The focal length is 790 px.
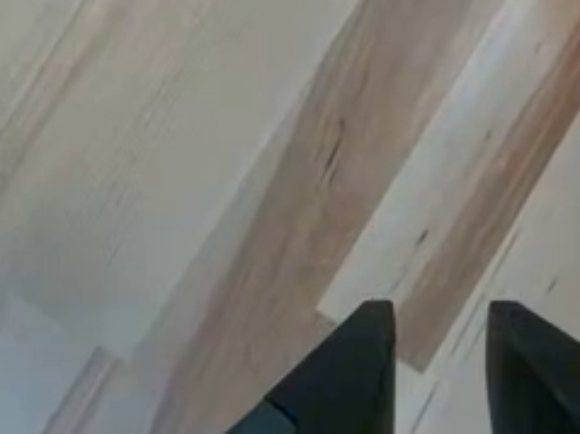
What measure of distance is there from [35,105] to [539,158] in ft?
0.58

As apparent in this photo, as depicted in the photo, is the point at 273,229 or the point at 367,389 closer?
the point at 367,389

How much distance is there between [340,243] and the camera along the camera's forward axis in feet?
0.90

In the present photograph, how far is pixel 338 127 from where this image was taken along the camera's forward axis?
10.84 inches

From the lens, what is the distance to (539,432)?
79mm

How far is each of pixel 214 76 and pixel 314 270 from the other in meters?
0.07

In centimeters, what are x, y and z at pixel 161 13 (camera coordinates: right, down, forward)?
(-4.4, -7.0, 27.7)

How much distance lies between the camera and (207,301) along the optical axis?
0.27m

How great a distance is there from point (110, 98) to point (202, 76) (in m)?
0.03

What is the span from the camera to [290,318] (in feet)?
0.90

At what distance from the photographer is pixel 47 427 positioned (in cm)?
27.1

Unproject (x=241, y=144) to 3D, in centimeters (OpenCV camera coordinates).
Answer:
(-1.6, -2.5, 27.5)

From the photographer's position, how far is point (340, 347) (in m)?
0.09

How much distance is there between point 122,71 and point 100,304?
0.260 feet

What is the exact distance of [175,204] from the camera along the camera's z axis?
27.4 centimetres

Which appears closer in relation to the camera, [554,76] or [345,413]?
[345,413]

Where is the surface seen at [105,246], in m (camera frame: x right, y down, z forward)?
(-0.061, 0.010, 0.273)

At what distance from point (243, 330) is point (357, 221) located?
54 millimetres

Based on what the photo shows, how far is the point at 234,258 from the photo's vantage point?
0.27 meters
